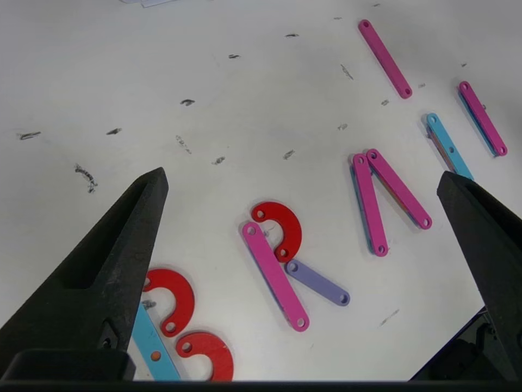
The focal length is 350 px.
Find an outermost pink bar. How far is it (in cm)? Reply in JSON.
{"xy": [482, 119], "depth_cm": 53.5}
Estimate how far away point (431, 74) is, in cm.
53.3
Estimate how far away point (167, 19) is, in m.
0.418
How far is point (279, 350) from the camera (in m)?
0.377
